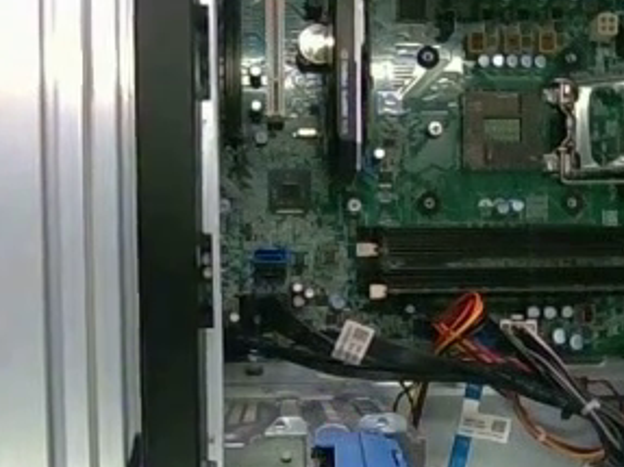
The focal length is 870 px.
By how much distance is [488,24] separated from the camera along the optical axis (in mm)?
457

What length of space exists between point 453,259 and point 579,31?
0.447 ft

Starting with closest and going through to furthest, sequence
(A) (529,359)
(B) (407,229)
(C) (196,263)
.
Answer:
1. (C) (196,263)
2. (A) (529,359)
3. (B) (407,229)

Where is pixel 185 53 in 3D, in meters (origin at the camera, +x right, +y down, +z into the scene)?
(-0.041, -0.058, 0.289)

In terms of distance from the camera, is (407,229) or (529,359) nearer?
(529,359)

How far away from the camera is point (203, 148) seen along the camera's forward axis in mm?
293

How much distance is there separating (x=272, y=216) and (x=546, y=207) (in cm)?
14.2

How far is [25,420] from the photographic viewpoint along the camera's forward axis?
1.459 ft

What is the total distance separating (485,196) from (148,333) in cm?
22.7

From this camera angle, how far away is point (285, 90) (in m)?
0.44

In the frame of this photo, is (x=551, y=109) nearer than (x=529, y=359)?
No

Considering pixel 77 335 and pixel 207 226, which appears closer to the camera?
pixel 207 226

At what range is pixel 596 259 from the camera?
442mm

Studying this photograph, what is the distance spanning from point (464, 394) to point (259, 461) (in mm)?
114

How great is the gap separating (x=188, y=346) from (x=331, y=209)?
17.8cm

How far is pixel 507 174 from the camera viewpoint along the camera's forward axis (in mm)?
451

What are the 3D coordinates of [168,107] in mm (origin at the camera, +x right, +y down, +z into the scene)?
(-46, -40, 288)

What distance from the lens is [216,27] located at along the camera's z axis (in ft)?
0.99

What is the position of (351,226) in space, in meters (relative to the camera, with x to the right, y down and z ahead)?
(0.020, -0.003, 0.444)

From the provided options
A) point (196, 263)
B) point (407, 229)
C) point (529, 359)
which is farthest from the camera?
point (407, 229)

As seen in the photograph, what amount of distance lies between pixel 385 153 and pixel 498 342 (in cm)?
11.5

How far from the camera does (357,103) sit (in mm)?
380

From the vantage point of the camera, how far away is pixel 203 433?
0.930 feet
